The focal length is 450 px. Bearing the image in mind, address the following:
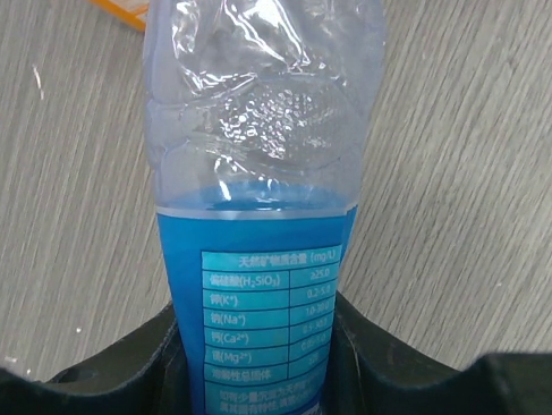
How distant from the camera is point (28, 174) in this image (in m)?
0.290

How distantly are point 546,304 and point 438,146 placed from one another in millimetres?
81

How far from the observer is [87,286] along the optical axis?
272 mm

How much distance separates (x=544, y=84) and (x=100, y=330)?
26.6 centimetres

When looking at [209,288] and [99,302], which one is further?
[99,302]

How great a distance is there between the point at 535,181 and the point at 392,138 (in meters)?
0.062

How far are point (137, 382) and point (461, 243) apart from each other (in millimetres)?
165

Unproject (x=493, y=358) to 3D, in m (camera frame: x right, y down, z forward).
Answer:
(0.018, 0.012, 0.036)

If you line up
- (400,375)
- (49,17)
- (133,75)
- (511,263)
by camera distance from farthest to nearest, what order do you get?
1. (49,17)
2. (133,75)
3. (511,263)
4. (400,375)

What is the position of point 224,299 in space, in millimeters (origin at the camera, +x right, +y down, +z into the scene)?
(-9, 17, 82)

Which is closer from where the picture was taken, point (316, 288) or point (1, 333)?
point (316, 288)

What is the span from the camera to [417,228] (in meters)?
0.202

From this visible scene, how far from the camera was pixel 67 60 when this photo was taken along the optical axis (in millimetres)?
278

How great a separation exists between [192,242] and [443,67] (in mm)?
163

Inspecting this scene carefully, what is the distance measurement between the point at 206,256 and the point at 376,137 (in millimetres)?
147

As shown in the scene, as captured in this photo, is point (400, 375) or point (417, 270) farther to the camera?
point (417, 270)

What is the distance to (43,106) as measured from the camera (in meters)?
0.285

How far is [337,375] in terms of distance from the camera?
0.299ft

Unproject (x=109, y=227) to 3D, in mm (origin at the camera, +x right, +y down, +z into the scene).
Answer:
(-100, 12, 266)

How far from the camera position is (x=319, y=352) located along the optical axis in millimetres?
92

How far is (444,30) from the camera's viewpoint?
0.656 ft

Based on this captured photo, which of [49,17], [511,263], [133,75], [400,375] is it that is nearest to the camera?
[400,375]

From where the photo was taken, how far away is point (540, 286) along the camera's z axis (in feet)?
0.604
